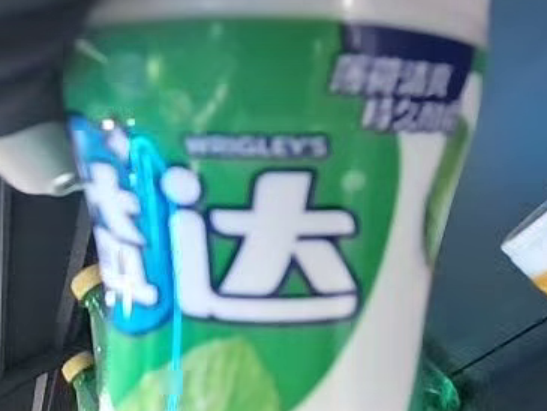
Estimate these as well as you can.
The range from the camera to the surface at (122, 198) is 0.06 metres.
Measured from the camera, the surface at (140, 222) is 0.06 metres away.
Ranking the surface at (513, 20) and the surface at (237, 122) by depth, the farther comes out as the surface at (513, 20).
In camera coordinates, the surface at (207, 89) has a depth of 0.05 metres.
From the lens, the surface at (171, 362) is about 0.06 metres away.
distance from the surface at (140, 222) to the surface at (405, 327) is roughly 0.04 metres
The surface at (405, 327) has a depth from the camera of 0.07 metres.
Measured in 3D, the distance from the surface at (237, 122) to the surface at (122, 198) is 0.02 metres.
